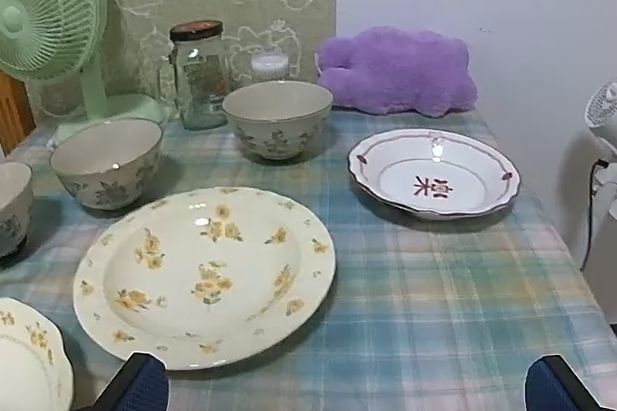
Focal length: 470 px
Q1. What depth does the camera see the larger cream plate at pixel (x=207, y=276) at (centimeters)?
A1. 37.0 centimeters

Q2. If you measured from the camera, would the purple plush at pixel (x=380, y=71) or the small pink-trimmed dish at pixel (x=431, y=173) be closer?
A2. the small pink-trimmed dish

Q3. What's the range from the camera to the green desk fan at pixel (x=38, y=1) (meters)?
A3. 0.398 meters

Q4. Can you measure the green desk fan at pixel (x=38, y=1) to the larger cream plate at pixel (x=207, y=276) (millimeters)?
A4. 377 millimeters

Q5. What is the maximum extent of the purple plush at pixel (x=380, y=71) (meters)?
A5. 0.215 meters

